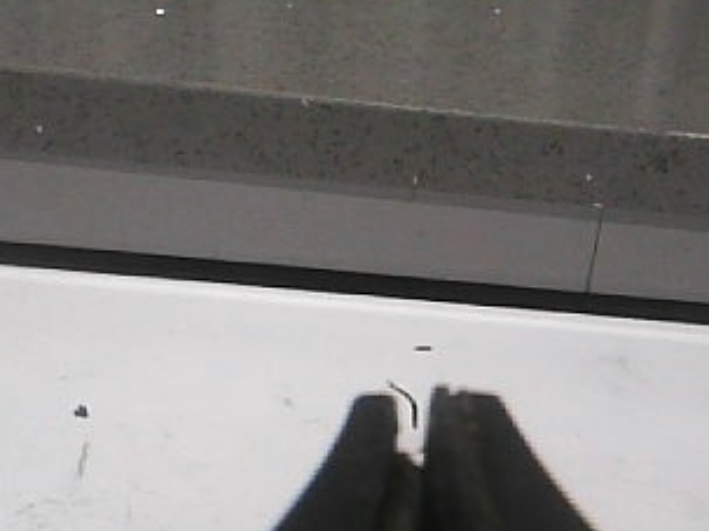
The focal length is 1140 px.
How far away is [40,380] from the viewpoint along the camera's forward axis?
46.4cm

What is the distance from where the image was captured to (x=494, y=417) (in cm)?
11.3

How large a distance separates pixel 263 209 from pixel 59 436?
15.1 centimetres

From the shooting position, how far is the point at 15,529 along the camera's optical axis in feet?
1.264

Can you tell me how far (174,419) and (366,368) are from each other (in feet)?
0.283

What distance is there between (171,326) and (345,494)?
1.366 ft

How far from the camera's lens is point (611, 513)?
1.356 ft

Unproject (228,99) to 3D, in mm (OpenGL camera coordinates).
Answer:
(-55, 73, -506)

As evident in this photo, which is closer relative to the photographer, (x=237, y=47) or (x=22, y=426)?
(x=22, y=426)

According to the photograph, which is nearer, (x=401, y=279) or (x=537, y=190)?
(x=537, y=190)

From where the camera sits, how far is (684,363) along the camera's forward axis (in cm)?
51.1

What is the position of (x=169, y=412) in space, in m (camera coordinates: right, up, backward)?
(-0.071, -0.056, -0.450)

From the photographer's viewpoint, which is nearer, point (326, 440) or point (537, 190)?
point (326, 440)

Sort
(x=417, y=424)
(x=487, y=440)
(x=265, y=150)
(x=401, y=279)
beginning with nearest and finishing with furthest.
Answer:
(x=487, y=440) < (x=417, y=424) < (x=265, y=150) < (x=401, y=279)

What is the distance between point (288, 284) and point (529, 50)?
7.20 inches

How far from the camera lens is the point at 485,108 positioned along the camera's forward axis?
1.673 feet

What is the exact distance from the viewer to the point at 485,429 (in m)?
0.110

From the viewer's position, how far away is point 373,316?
0.530 meters

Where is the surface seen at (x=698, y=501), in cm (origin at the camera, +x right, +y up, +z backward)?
(12.8, -8.8, -42.3)

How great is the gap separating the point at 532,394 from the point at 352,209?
12.2 cm

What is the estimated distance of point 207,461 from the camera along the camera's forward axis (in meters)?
0.424

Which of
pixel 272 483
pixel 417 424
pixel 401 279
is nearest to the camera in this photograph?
pixel 272 483
